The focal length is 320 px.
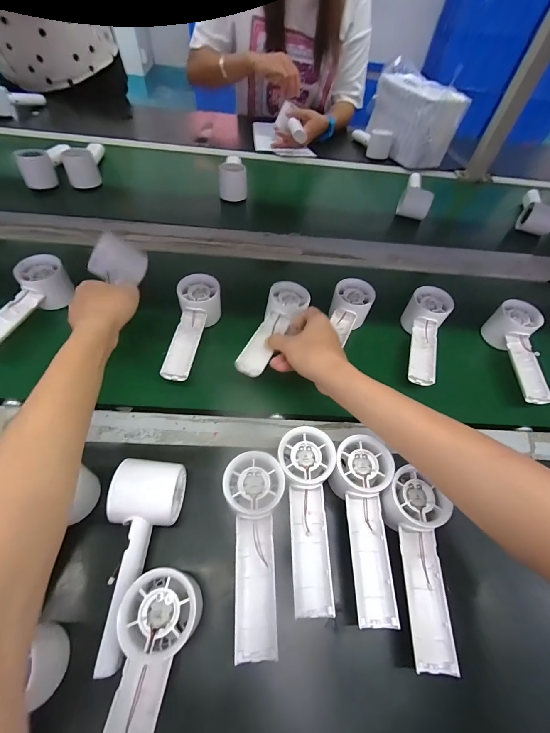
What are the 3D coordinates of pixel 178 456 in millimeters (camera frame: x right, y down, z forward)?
(-113, 106, 379)

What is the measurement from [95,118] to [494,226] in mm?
1256

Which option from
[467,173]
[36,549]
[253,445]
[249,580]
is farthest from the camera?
[467,173]

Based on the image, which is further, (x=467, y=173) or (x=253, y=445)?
(x=467, y=173)

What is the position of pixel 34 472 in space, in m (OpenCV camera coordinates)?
(-0.158, 0.070, 0.212)

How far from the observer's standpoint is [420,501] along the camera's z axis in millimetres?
310

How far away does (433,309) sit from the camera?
47.4cm

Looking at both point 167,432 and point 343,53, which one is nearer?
point 167,432

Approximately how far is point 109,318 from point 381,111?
96.7cm

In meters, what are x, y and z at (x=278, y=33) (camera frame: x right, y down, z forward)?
(0.008, -0.858, 0.831)

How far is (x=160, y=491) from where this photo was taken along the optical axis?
0.296 metres

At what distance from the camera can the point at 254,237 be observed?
0.615 metres

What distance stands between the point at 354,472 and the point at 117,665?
24.4 centimetres

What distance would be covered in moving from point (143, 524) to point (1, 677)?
0.132 metres

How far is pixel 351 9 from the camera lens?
822 millimetres

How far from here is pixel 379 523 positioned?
1.014 feet

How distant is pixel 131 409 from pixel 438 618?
37.0cm

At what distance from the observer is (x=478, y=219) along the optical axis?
892 mm

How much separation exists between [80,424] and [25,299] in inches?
11.07

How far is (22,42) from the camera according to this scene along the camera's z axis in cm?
85.3

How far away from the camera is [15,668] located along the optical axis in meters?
0.168

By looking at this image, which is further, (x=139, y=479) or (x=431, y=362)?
(x=431, y=362)

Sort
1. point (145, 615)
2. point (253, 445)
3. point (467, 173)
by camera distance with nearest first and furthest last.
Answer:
point (145, 615), point (253, 445), point (467, 173)
